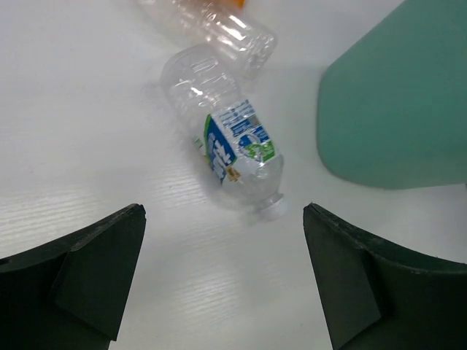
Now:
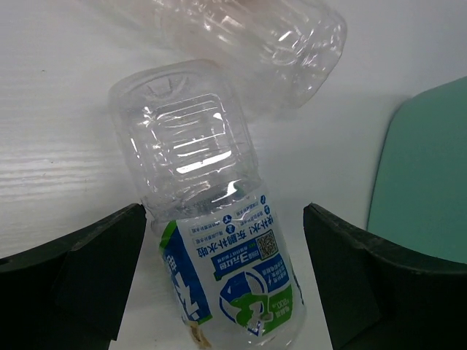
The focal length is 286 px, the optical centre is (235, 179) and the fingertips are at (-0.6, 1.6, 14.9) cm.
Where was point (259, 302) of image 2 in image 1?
[257, 147]
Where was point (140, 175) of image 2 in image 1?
[183, 111]
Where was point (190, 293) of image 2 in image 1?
[224, 149]
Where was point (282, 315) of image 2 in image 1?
[269, 153]
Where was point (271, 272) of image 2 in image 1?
[260, 133]
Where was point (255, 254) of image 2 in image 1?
[250, 125]
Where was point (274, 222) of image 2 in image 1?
[255, 111]
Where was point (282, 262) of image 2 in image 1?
[263, 130]
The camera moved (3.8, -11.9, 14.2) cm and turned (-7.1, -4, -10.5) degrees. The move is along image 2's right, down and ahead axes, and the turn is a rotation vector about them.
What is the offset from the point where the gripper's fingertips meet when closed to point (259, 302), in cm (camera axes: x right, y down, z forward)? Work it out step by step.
In image 1: (257, 147)
Lens distortion: small
Corrected for the turn = (257, 147) rotated by (7.1, 4, 10.5) degrees = (287, 117)
Disparity in y = 117 - 302 = -185 px
Pixels from centre = 117 - 179 = -62 px
Depth = (focal length · move down - pixels from centre · move ahead) / disparity = (286 · (-11.9) - (-62) · 14.2) / (-185) = (-3403.4 - (-880.4)) / (-185) = -2523 / (-185) = 13.6 cm
Right of the camera = (x - centre x) · depth / focal length = (259 - 235) · 13.6 / 286 = 1.1 cm
Down from the camera = (y - centre y) · depth / focal length = (302 - 179) · 13.6 / 286 = 5.8 cm
Offset = (right, down, depth) - fingertips = (1.1, 5.8, 13.6) - (-0.6, 1.6, 14.9) = (1.7, 4.2, -1.3) cm
Between the fingers? maybe
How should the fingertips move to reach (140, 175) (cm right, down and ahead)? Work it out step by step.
In image 1: (183, 111)
Lens distortion: small
Corrected for the turn = (183, 111) rotated by (7.1, 4, 10.5) degrees = (219, 66)
Disparity in y = 66 - 175 = -109 px
Pixels from centre = 66 - 179 = -113 px
Depth = (focal length · move down - pixels from centre · move ahead) / disparity = (286 · (-11.9) - (-113) · 14.2) / (-109) = (-3403.4 - (-1604.6)) / (-109) = -1798.8 / (-109) = 16.5 cm
Right of the camera = (x - centre x) · depth / focal length = (140 - 235) · 16.5 / 286 = -5.5 cm
Down from the camera = (y - centre y) · depth / focal length = (175 - 179) · 16.5 / 286 = -0.2 cm
Offset = (right, down, depth) - fingertips = (-5.5, -0.2, 16.5) - (-0.6, 1.6, 14.9) = (-4.9, -1.8, 1.6) cm
Between the fingers? no
